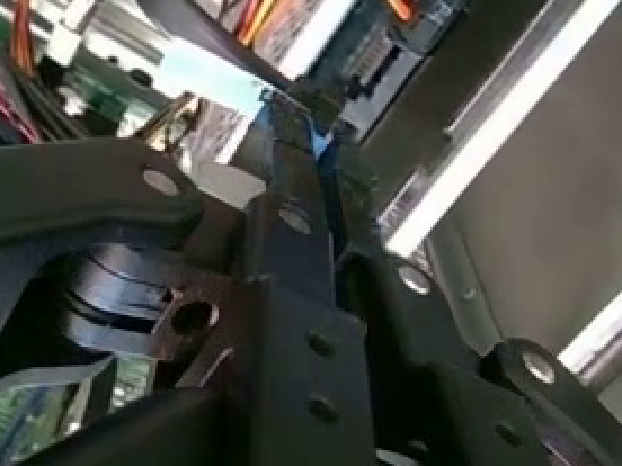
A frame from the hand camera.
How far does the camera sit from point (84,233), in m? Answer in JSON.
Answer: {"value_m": 0.099}
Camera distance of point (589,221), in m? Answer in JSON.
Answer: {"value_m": 0.246}
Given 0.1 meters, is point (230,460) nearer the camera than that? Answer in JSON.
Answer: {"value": true}
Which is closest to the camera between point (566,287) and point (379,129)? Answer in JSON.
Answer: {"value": "point (379,129)"}
